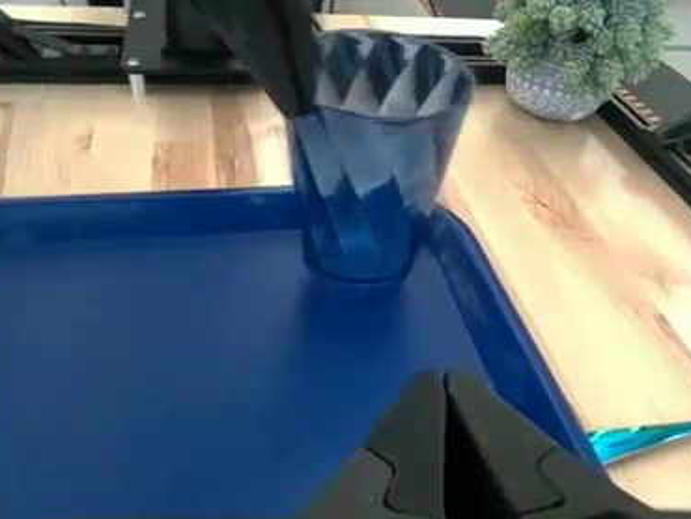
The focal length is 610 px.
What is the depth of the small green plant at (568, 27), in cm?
47.4
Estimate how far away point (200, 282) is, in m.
0.345
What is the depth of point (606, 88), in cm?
49.1
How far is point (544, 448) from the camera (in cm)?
7.5
